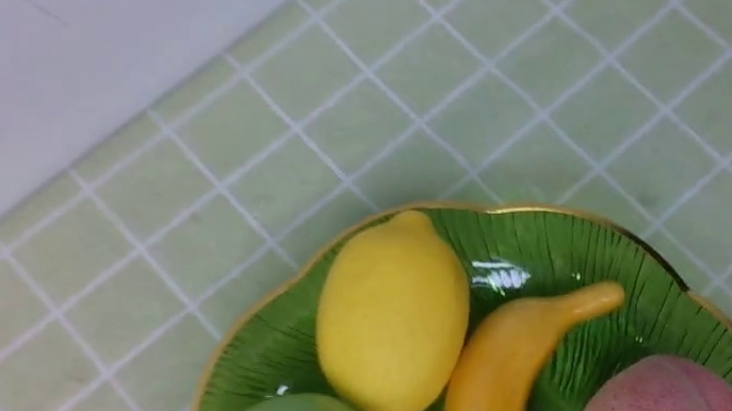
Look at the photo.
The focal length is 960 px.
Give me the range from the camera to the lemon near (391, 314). It's 368 mm away.
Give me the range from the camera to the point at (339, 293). It's 381 mm away.
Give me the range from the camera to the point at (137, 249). It's 464 mm away.
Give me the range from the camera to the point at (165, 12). It's 446 mm away.
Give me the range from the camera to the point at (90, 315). It's 455 mm away.
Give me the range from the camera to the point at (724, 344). It's 389 mm away.
